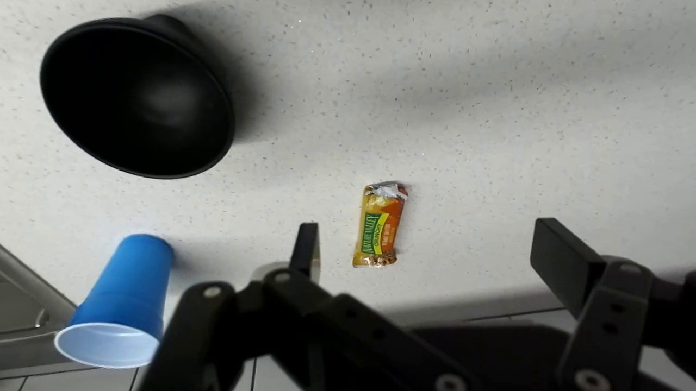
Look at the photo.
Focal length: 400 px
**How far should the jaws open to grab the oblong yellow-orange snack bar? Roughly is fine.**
40 millimetres or so.

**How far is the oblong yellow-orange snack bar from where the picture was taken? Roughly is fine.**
The oblong yellow-orange snack bar sits about 400 millimetres away.

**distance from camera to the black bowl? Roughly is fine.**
Roughly 320 millimetres from the viewpoint.

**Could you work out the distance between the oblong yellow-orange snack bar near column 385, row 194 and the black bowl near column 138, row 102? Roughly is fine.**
Roughly 233 millimetres in a straight line.

